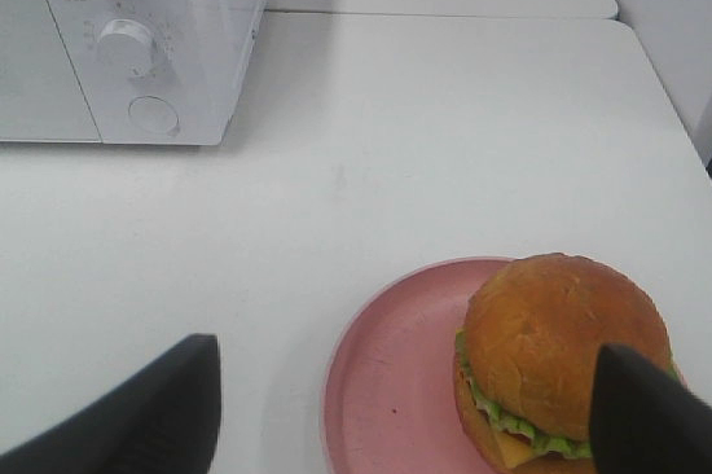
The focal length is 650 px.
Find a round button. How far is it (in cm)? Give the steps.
Position in the image: (153, 115)
Edge pixels: (128, 113), (177, 117)
Apparent size = √((177 − 128)² + (117 − 113)²) = 49 px
Actual size ≈ 3.5 cm
Distance = focal length × actual size ÷ apparent size = 650 × 3.5 ÷ 49 = 46.4 cm
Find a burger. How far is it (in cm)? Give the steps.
Position in the image: (539, 323)
Edge pixels: (485, 459), (615, 272)
Apparent size = √((615 − 485)² + (459 − 272)²) = 228 px
Actual size ≈ 11.8 cm
Distance = focal length × actual size ÷ apparent size = 650 × 11.8 ÷ 228 = 33.6 cm
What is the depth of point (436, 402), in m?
0.38
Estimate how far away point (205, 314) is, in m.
0.42
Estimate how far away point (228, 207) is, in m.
0.49
